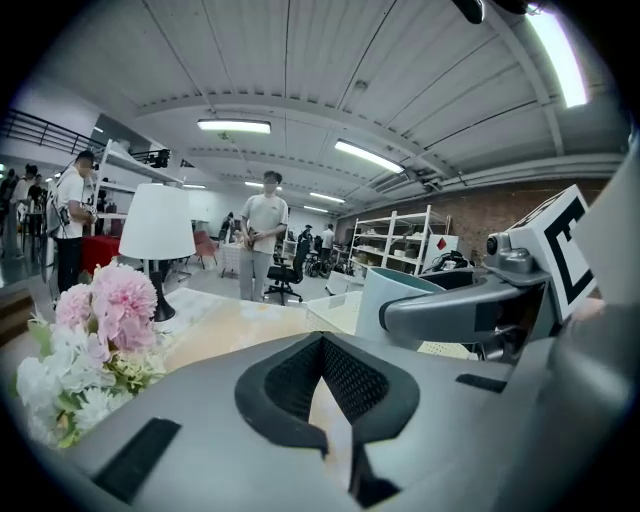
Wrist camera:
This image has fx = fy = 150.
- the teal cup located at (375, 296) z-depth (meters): 0.12
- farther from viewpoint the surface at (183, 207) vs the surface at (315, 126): surface at (315, 126)
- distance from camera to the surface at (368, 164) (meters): 2.95
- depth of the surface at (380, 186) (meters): 3.44
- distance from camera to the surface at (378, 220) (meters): 3.53
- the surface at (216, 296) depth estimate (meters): 0.53
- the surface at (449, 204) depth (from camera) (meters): 2.30
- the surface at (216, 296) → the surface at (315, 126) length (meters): 2.75
